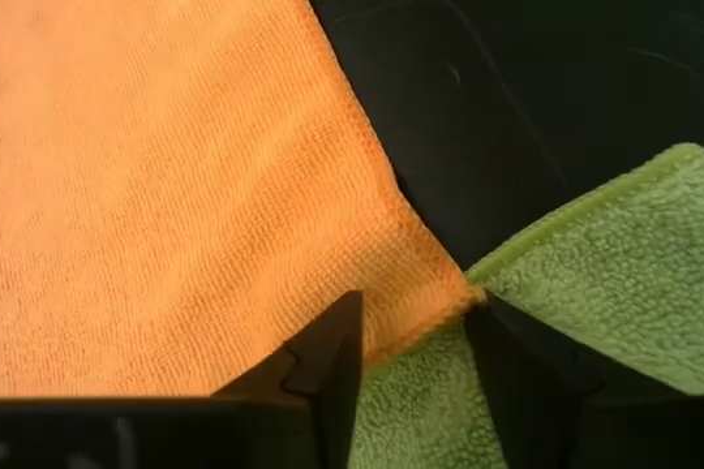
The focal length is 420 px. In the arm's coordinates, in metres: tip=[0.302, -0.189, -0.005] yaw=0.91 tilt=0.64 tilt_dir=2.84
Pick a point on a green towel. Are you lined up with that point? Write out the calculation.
Green towel: pixel (638, 272)
Going straight down, the gripper lands at: (419, 312)
Error right in the image ≈ 0.051 m
Error up in the image ≈ 0.007 m
Image right, in the arm's axes = (cos(yaw), sin(yaw)) = (cos(0.91), sin(0.91)) = (0.614, 0.790)
Image up, in the arm's axes = (-sin(yaw), cos(yaw)) = (-0.790, 0.614)
Move = error right · image right + error up · image up = 0.051 · (0.614, 0.790) + 0.007 · (-0.790, 0.614) = (0.026, 0.045) m
Target = tip + move = (0.302, -0.189) + (0.026, 0.045) = (0.328, -0.144) m
Length of the move = √(0.026² + 0.045²) = 0.052 m
Lined up (within 0.02 m)? 0.052 ≥ 0.02, so no
